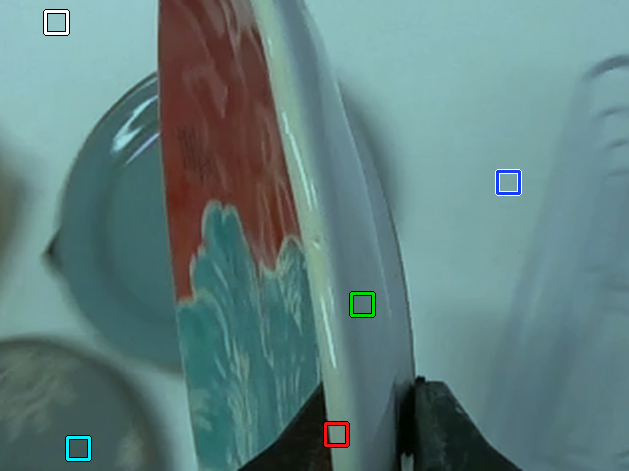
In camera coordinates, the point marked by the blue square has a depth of 483 mm.
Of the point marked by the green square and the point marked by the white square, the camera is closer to the point marked by the green square.
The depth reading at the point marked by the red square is 104 mm.
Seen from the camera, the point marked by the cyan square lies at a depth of 516 mm.
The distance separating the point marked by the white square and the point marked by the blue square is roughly 392 mm.
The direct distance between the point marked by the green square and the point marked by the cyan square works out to 457 mm.
